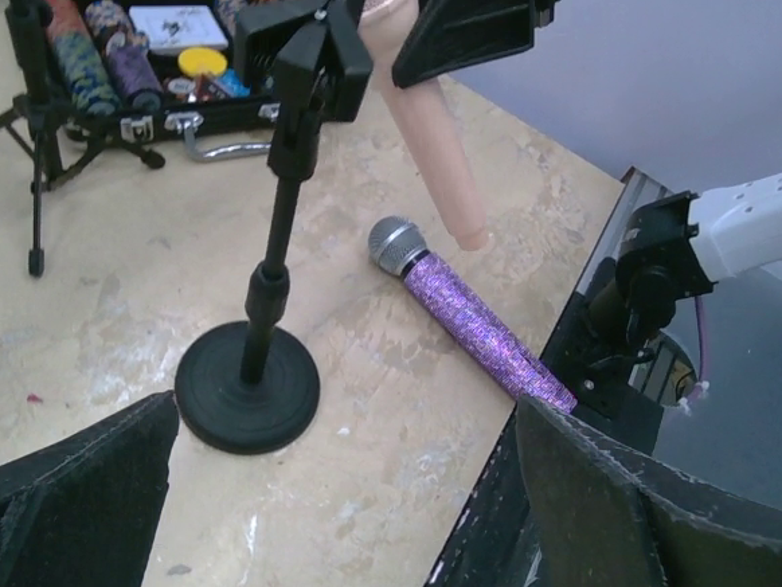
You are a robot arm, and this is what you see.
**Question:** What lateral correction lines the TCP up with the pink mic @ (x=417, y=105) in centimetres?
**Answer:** Close to 3.2cm to the right.

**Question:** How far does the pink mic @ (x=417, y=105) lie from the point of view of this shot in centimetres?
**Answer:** It's roughly 34.0cm from the lens.

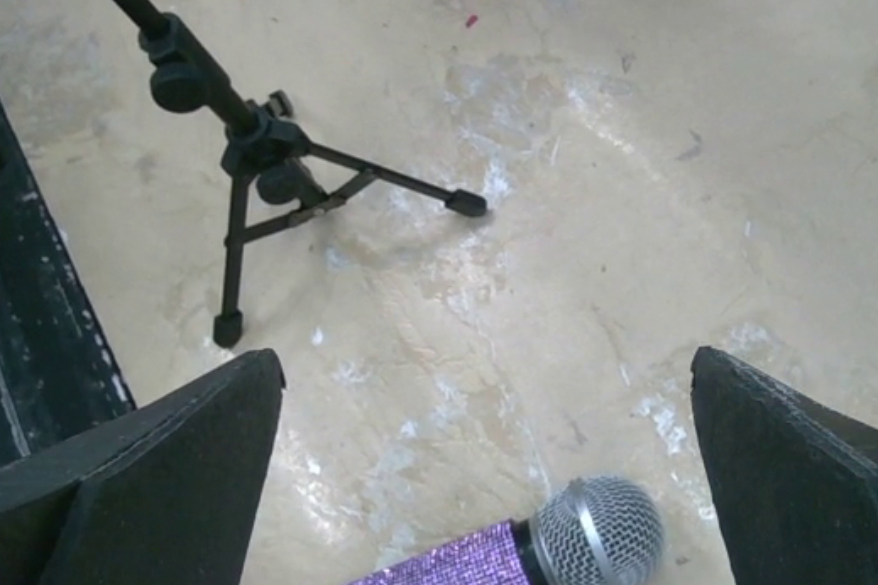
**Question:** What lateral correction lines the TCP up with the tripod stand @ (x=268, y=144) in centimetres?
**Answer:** Close to 10.2cm to the left.

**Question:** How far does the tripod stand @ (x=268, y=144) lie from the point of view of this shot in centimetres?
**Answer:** It's roughly 34.8cm from the lens.

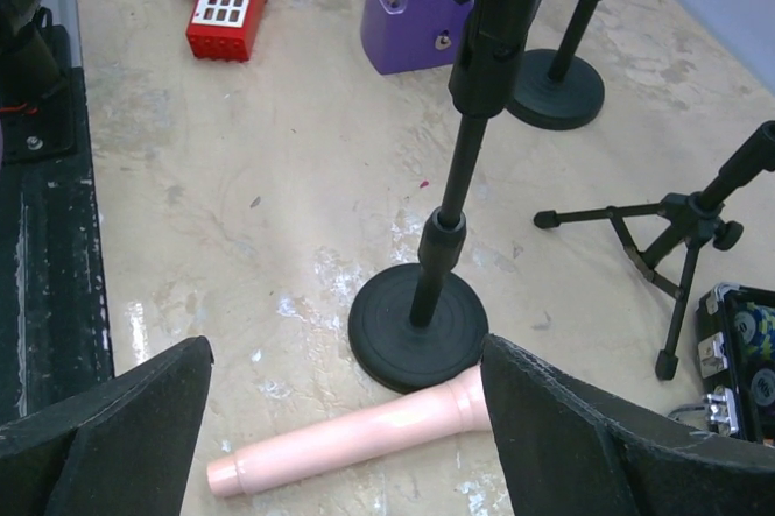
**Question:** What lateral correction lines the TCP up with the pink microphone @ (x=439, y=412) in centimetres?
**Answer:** Close to 6.3cm to the right.

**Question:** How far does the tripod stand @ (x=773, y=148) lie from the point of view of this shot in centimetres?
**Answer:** It's roughly 28.6cm from the lens.

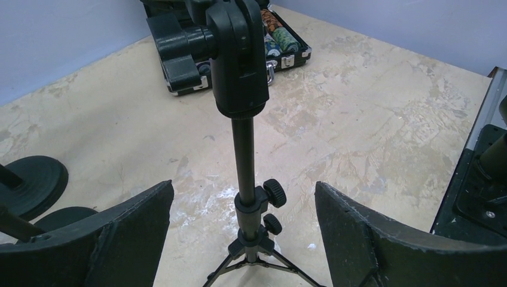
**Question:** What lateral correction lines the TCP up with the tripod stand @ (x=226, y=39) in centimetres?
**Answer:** Close to 0.2cm to the left.

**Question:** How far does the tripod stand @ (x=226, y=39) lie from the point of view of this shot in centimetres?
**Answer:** It's roughly 8.5cm from the lens.

